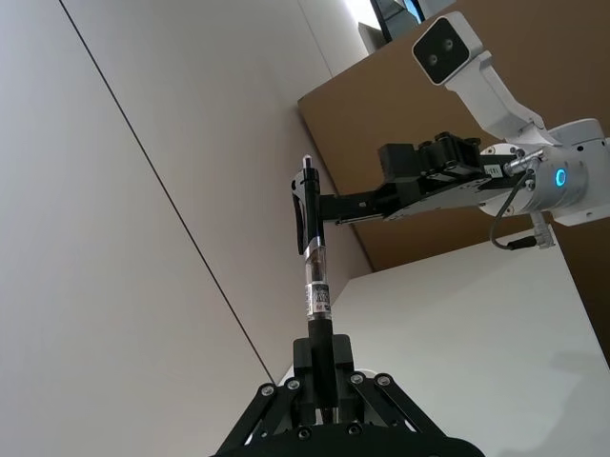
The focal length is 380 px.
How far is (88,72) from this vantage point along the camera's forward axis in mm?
573

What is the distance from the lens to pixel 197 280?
0.62 metres

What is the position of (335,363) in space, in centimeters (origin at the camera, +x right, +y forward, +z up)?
(1.2, 16.3, -6.1)

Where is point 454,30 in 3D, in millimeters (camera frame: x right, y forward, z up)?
(119, 300, 155)

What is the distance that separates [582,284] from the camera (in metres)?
0.88

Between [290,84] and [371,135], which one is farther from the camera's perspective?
[290,84]

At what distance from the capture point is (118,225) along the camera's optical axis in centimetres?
53.4

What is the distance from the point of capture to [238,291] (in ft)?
2.25

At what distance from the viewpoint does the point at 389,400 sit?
0.477 ft

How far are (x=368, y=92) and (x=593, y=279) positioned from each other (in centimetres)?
70.5

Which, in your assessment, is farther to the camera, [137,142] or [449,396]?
[137,142]

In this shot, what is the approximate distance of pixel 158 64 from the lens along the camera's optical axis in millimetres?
702

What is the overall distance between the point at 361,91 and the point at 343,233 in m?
0.40

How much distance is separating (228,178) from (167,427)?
0.46m

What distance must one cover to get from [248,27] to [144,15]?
15.32 inches

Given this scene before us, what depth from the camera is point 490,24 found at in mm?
819

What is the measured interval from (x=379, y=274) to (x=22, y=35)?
2.847 ft

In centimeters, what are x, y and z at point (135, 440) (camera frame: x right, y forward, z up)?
(-20.9, 45.5, -26.6)

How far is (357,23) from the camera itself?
75.80 inches

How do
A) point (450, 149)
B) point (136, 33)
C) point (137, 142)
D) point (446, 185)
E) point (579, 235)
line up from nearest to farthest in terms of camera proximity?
point (450, 149)
point (446, 185)
point (137, 142)
point (136, 33)
point (579, 235)

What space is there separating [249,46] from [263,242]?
1.835ft

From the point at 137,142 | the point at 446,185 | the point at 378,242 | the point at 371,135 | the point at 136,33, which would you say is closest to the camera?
the point at 446,185
